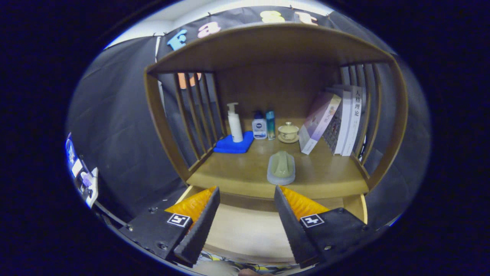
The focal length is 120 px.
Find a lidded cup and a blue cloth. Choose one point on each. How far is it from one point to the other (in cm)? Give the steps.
Lidded cup: pixel (288, 132), depth ~ 43.9 cm
Blue cloth: pixel (233, 147), depth ~ 46.1 cm
Difference across the image ~ 21.2 cm
Depth difference = 46.1 - 43.9 = 2.2 cm
Straight-line distance = sqrt(difference across the image**2 + depth difference**2) = sqrt(21.2**2 + 2.2**2) = 21.3 cm
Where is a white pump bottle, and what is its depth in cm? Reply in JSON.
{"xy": [234, 123], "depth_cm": 48.8}
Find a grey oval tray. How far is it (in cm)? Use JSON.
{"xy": [281, 180], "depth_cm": 27.5}
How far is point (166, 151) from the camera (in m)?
0.280
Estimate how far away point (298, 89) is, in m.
0.417
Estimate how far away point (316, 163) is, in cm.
33.3
